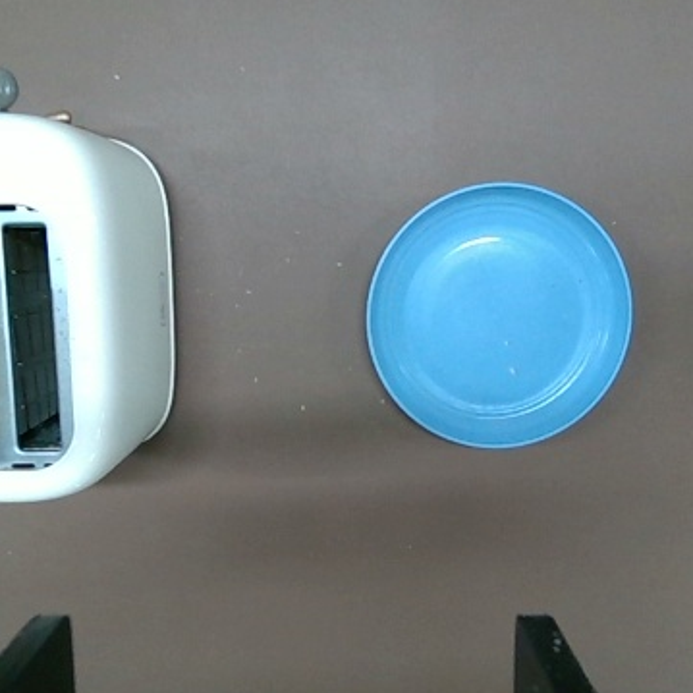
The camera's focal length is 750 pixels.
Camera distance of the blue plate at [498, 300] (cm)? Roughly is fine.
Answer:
about 57 cm
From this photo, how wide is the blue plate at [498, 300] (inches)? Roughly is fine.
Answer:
about 8 in
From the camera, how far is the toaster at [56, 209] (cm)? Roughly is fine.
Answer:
about 41 cm
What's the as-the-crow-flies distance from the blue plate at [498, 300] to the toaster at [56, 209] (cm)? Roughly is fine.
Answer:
about 32 cm
